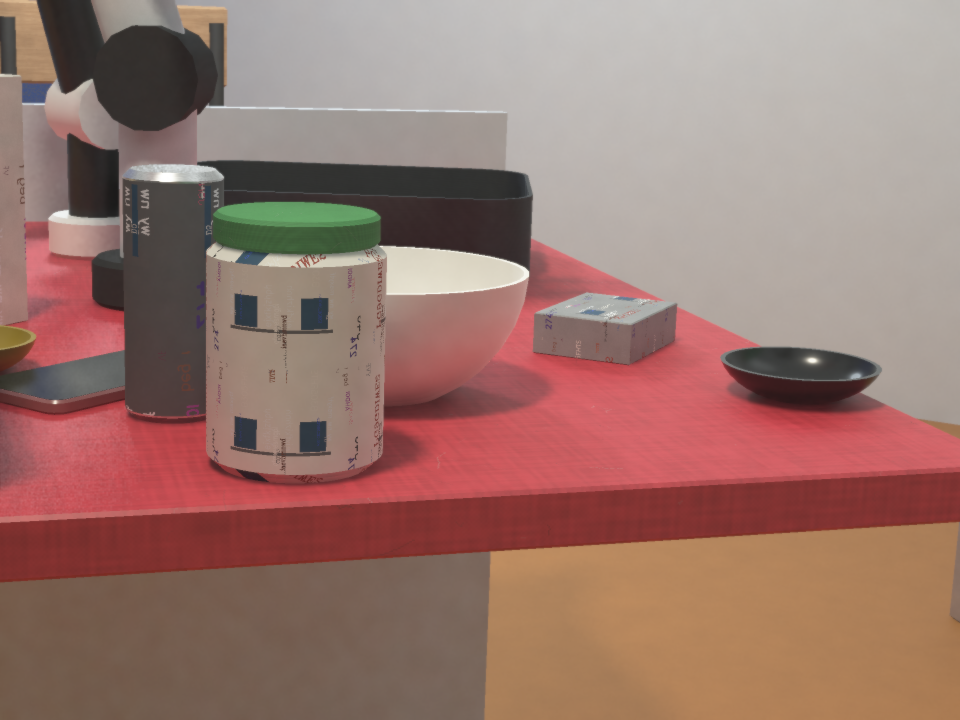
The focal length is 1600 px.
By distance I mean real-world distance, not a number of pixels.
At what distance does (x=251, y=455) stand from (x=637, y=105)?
3.139 meters

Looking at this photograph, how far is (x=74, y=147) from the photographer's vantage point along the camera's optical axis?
1368 millimetres

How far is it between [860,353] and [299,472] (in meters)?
3.027

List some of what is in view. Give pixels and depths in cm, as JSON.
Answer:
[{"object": "can", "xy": [167, 288], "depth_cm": 83.5}, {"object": "bowl", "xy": [800, 368], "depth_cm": 100.2}]

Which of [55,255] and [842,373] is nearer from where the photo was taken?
[842,373]

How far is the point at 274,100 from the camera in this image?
4288 millimetres

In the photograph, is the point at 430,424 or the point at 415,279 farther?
the point at 415,279

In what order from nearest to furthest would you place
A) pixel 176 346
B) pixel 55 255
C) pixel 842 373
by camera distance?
1. pixel 176 346
2. pixel 842 373
3. pixel 55 255

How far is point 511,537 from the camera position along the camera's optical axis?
2.497 ft

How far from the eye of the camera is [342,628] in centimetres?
178.1

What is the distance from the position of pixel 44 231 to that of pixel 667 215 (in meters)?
2.434

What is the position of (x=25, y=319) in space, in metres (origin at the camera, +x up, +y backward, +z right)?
(0.028, -1.106, -0.315)

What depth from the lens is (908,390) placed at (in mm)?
3584

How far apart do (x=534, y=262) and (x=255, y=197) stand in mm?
279

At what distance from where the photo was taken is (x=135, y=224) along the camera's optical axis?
83.3 centimetres

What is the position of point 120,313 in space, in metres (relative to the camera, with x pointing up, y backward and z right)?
(0.033, -1.147, -0.258)

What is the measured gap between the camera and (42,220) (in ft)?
5.234

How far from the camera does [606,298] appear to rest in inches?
44.03
